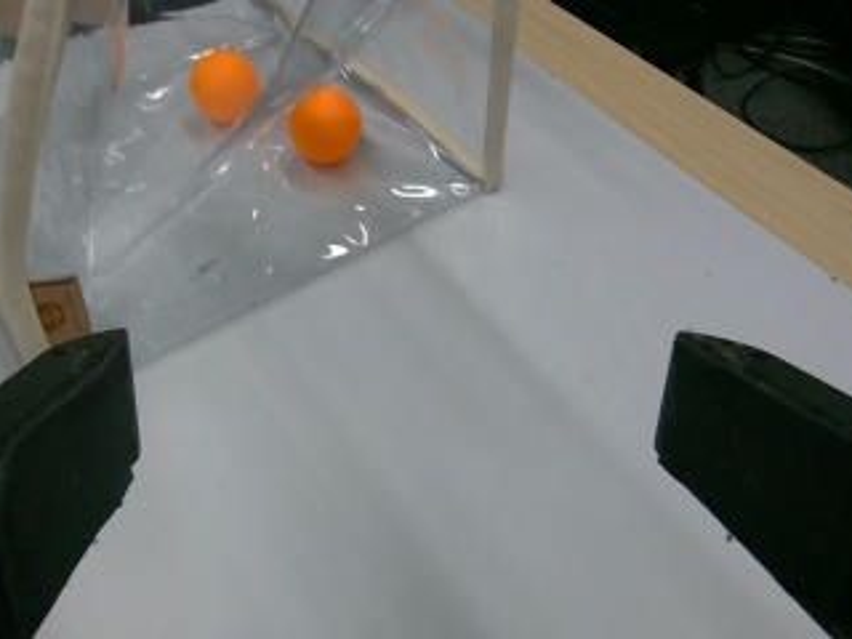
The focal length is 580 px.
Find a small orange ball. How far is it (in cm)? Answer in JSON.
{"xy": [326, 123], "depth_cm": 30.4}
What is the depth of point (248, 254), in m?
0.29
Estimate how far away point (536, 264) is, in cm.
28.8
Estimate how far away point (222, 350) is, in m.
0.26
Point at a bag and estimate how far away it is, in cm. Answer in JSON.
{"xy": [134, 198], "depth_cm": 31.6}
